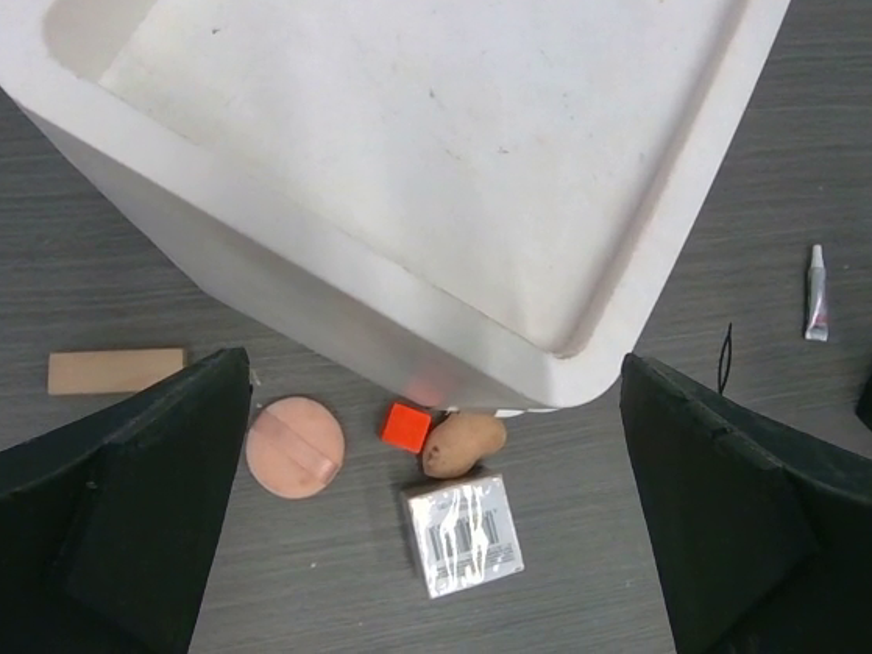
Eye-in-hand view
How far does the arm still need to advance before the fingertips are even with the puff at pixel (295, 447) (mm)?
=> 104 millimeters from the fingertips.
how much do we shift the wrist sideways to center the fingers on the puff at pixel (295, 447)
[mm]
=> 88 millimeters left, more or less.
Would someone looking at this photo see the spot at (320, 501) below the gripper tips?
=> Yes.
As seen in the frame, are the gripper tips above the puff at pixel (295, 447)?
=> Yes.
